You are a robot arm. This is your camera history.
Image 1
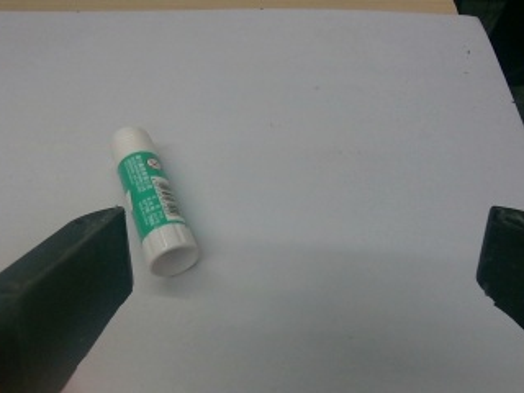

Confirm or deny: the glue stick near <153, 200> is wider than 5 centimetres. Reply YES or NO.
NO.

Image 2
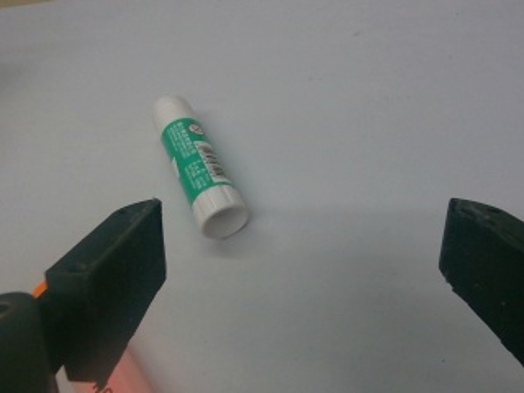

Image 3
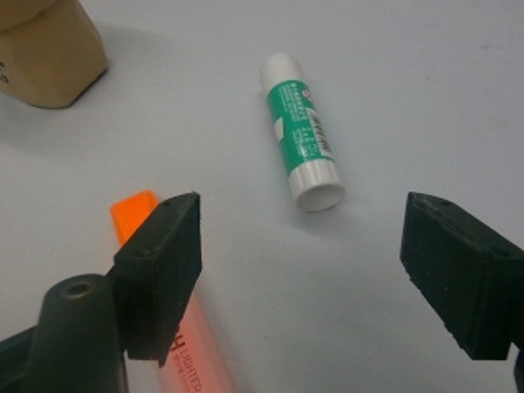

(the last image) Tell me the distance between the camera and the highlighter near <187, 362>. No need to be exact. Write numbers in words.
Thirteen centimetres.

